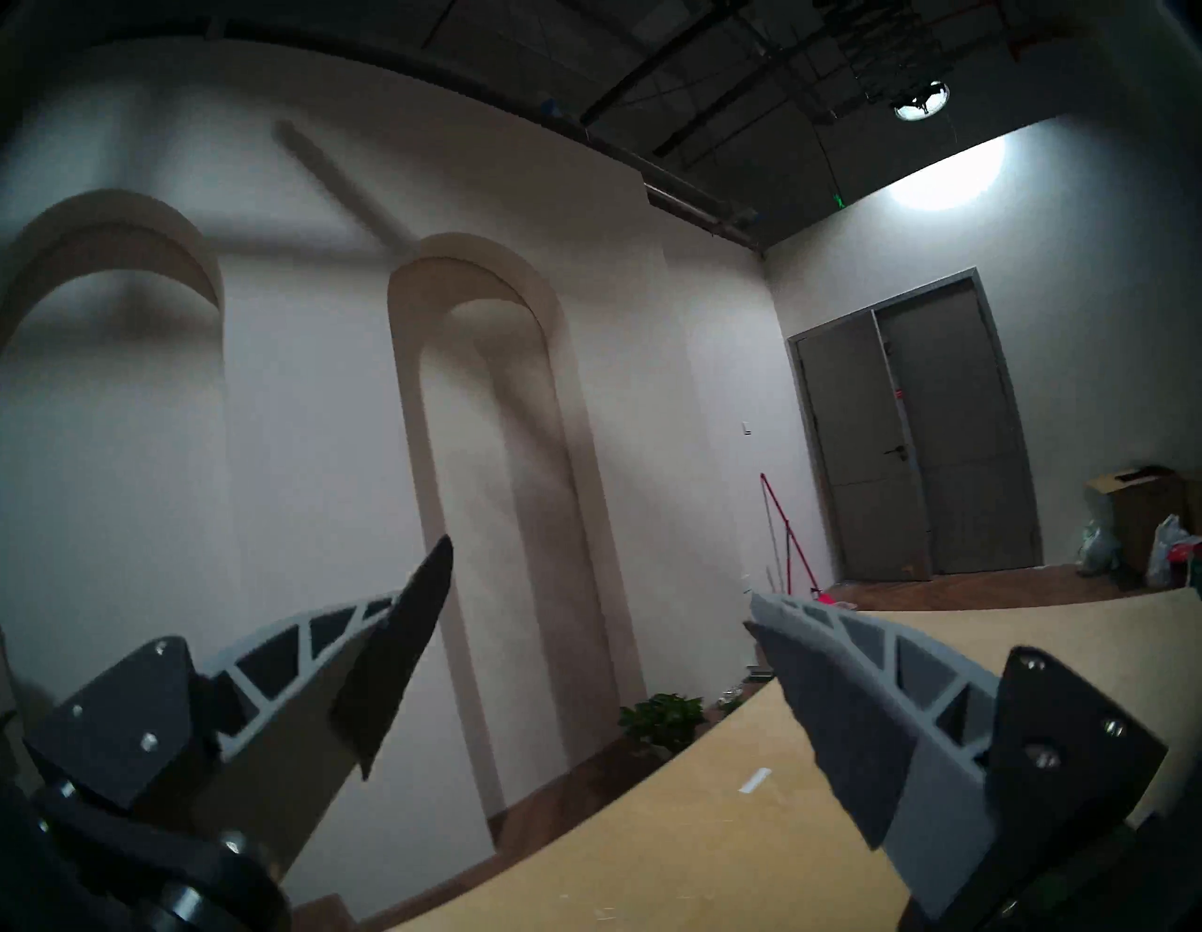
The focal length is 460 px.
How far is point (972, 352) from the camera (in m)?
2.874
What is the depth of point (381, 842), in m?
1.112
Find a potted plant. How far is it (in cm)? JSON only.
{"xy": [661, 723], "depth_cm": 159.5}
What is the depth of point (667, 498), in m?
2.208
